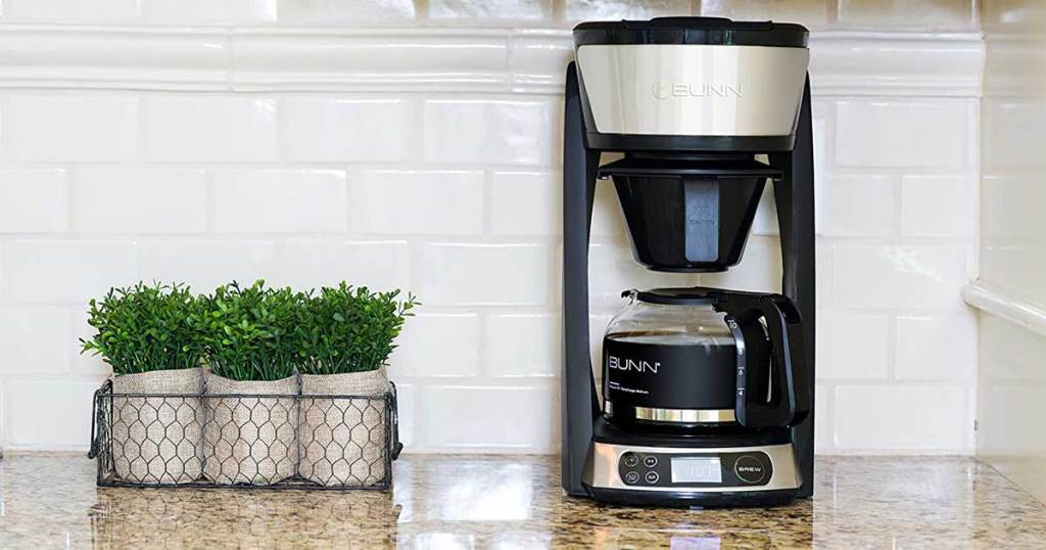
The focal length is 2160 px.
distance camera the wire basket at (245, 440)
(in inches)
70.0
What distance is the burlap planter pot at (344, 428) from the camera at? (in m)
1.776
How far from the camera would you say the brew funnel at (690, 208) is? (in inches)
67.7
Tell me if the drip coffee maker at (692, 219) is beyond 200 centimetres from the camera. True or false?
false
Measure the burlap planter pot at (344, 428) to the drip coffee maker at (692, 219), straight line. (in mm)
333
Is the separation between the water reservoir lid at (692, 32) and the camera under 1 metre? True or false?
false
